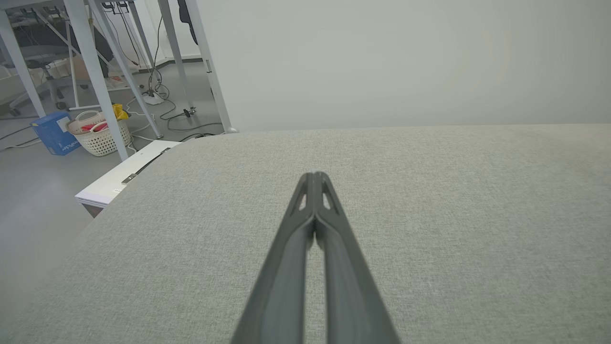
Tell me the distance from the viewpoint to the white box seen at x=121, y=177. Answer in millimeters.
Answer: It's 731 millimeters away.
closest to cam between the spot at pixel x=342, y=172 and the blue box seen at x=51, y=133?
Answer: The spot at pixel x=342, y=172, it seems.
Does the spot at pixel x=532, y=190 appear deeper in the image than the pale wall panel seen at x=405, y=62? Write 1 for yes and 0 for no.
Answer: 0
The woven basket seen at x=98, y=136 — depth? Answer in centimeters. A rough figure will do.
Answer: 116 centimeters from the camera.
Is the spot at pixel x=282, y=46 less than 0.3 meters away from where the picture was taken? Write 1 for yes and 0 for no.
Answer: 0
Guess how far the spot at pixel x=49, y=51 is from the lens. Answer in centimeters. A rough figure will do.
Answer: 177 centimeters from the camera.
